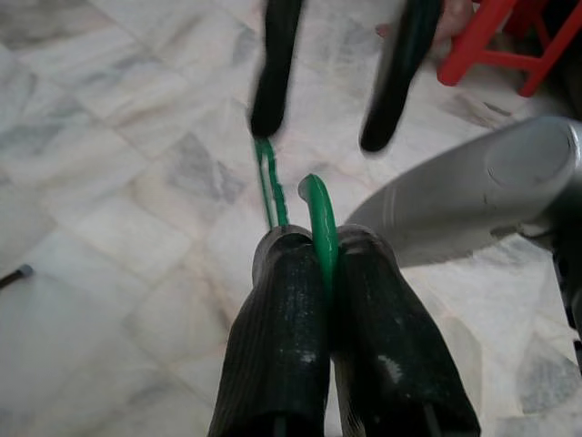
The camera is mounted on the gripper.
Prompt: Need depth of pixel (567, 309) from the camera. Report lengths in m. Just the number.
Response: 0.246

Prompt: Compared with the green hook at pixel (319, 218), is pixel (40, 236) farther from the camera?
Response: yep

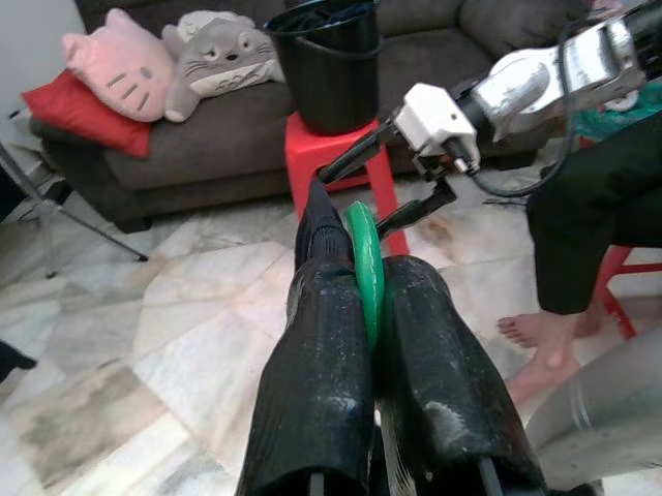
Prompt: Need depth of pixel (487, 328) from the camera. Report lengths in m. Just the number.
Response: 1.110

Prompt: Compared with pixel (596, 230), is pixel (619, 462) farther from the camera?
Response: nope

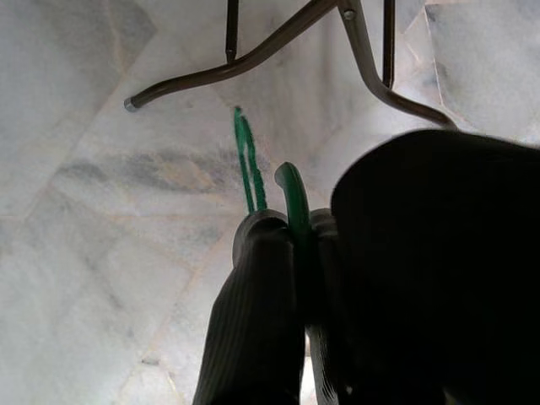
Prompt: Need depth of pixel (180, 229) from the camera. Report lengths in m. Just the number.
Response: 0.638

